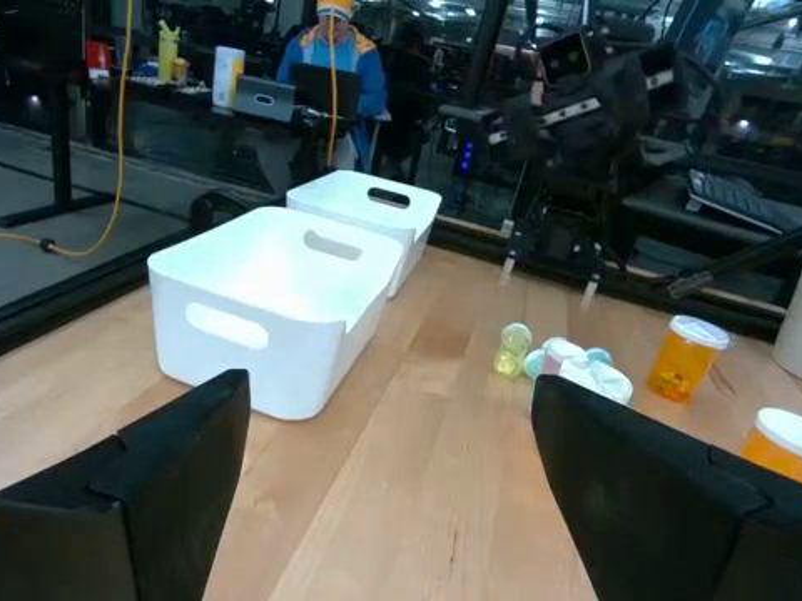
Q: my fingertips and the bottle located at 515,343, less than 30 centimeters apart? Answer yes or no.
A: No.
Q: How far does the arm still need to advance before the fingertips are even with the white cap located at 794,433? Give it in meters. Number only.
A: 0.191
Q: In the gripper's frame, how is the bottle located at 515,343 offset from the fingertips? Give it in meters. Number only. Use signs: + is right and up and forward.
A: 0.142, -0.141, 0.349
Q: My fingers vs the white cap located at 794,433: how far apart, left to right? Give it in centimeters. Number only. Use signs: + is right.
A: 26.9
